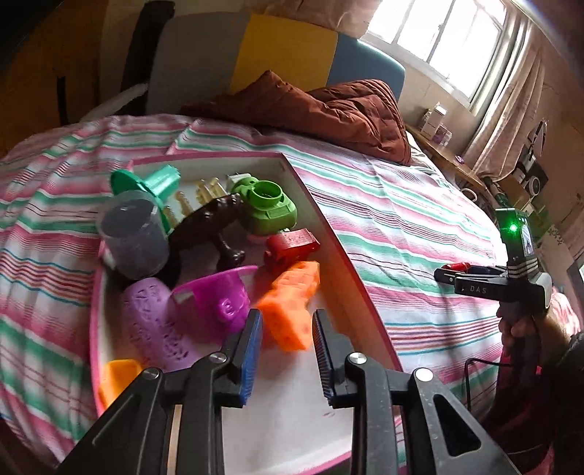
[request] Depth of the grey cup at x=131, y=234 from the viewer? Answer in millimetres.
[reply] 102 millimetres
[request] Please report the distance between the lens and the magenta cup at x=219, y=300. Answer in millimetres.
[reply] 118 millimetres
[request] From this vantage point, how far off is point x=224, y=220? Answer in millimetres.
[reply] 152 millimetres
[request] Check which of point x=384, y=333 and point x=301, y=122 is farther from the camera.
[reply] Point x=301, y=122
[request] How far does point x=223, y=443 lie from the point of view of this shot? Answer in millimetres.
[reply] 97 millimetres
[request] 100 millimetres — is point x=453, y=377 closer than that to the camera?
[reply] No
